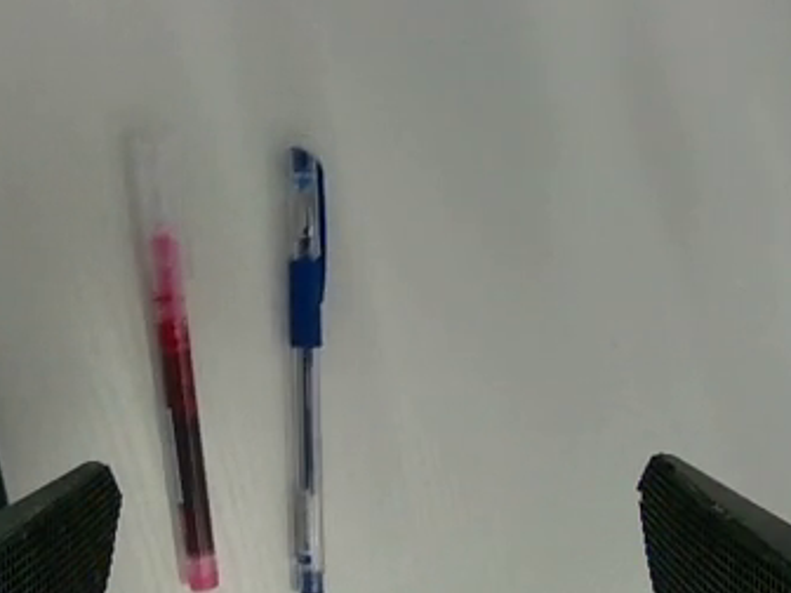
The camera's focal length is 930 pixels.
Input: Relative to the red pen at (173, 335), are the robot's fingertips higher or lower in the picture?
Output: In the picture, the robot's fingertips appear lower than the red pen at (173, 335).
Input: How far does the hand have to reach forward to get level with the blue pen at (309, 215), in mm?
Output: About 152 mm along the axis.
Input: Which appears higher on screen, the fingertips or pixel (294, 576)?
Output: The fingertips are higher in the picture.
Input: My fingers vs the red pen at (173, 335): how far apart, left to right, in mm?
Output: 63 mm left or so.
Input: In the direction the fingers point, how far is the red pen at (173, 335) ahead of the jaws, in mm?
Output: I'd say 108 mm.
